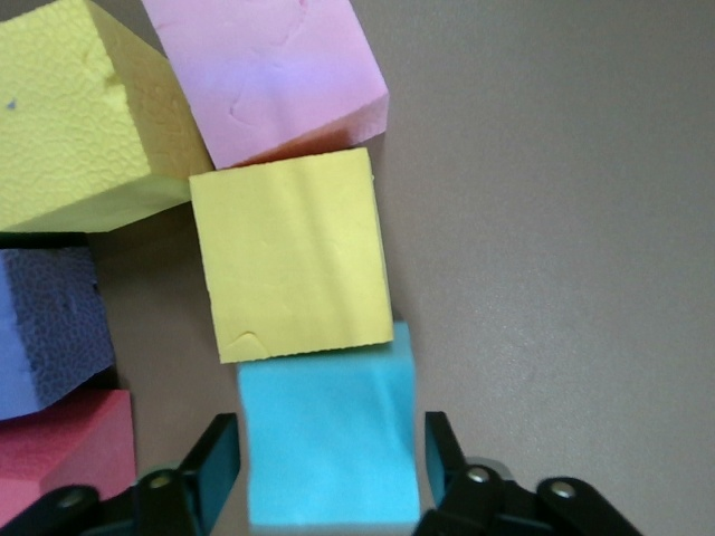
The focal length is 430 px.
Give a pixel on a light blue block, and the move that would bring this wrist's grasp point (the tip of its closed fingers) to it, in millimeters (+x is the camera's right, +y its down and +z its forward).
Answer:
(326, 441), offset (-1, -1, -15)

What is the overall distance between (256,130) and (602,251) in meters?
0.157

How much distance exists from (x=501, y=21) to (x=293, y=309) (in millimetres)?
151

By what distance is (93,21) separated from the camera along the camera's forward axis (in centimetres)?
13.1

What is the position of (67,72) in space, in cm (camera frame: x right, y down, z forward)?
(-9.1, -6.2, 13.3)

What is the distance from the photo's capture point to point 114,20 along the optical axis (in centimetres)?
14.3

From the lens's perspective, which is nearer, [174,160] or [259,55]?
[259,55]

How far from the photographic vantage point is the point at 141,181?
0.462ft

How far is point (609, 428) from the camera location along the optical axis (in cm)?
20.2

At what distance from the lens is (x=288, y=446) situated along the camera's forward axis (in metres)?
0.150

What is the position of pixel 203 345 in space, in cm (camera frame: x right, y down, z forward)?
(-7.4, 3.6, 20.5)

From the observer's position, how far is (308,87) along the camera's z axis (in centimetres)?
13.4

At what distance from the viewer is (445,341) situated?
20.0 cm

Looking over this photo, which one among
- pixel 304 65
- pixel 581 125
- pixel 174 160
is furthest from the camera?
pixel 581 125

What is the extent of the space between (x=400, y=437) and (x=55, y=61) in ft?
0.537

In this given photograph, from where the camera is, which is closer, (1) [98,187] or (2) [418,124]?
(1) [98,187]

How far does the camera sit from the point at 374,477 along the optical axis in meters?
0.148

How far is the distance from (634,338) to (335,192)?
0.513 ft
